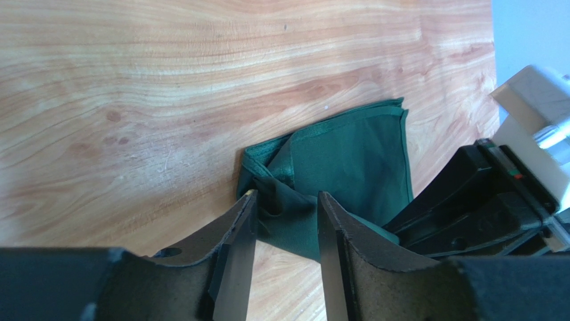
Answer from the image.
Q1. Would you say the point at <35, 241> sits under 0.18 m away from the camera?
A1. yes

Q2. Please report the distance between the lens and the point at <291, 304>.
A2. ~0.202 m

